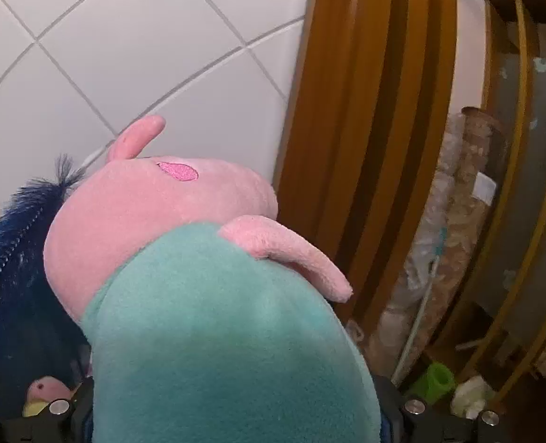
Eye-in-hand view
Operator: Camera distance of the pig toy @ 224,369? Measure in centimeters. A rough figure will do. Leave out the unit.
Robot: 7
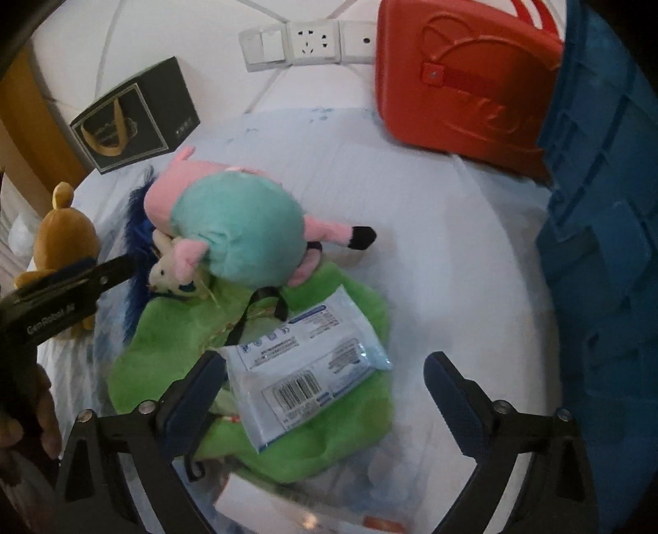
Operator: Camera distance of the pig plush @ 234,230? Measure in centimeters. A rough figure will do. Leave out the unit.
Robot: 14
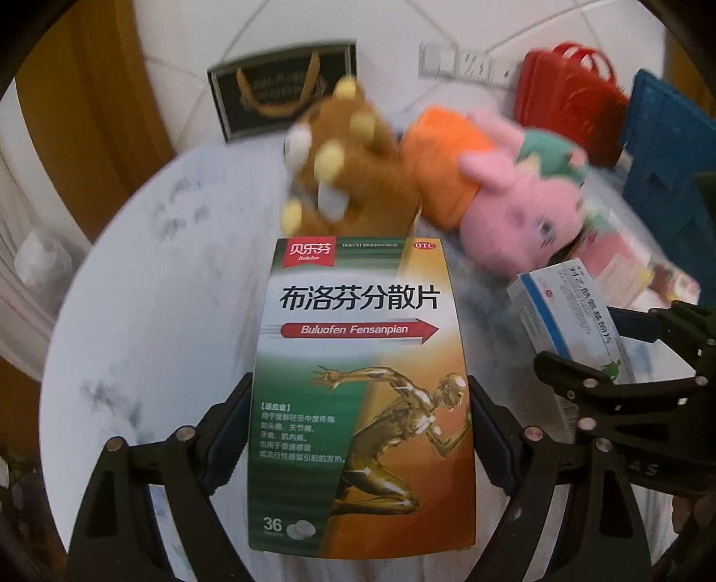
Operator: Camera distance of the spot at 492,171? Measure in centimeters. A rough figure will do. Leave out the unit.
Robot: 18
